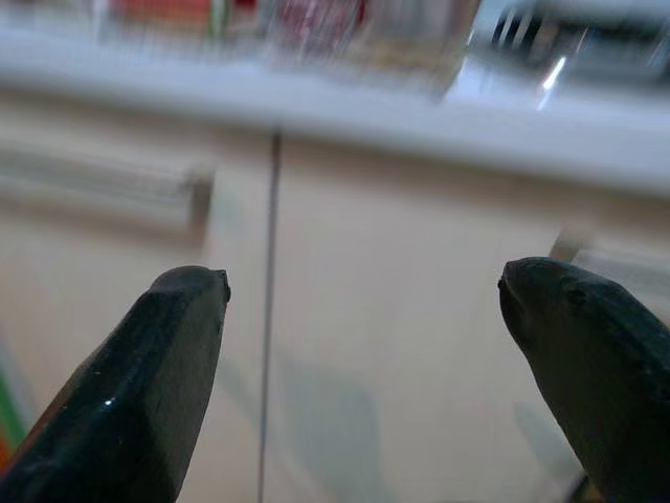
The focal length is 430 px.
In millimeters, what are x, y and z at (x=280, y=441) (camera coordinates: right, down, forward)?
(-54, 201, 434)

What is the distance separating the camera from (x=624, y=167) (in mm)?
228

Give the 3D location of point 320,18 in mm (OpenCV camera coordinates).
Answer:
(-7, -140, 260)

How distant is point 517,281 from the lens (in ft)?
0.311

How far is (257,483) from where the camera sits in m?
0.482

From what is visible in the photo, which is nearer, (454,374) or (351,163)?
(351,163)

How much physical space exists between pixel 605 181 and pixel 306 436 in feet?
1.122

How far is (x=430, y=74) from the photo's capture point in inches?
9.56

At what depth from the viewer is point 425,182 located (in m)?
0.268

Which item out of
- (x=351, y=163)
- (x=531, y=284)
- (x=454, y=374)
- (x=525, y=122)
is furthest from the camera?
(x=454, y=374)

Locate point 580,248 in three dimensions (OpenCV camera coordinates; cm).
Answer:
(15.6, 0.2, 26.6)

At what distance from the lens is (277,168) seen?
28.6cm

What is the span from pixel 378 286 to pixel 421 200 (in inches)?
2.97

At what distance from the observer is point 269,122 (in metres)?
0.265

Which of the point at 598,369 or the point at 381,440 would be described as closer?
the point at 598,369

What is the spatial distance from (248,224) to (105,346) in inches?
9.91

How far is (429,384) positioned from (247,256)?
0.595ft

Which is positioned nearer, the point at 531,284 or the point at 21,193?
the point at 531,284

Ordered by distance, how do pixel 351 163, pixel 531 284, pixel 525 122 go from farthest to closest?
pixel 351 163, pixel 525 122, pixel 531 284

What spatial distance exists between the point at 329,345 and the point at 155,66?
0.783 ft

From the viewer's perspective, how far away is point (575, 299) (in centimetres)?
7.4

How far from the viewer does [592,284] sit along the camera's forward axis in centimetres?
7.6

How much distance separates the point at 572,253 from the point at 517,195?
0.053m
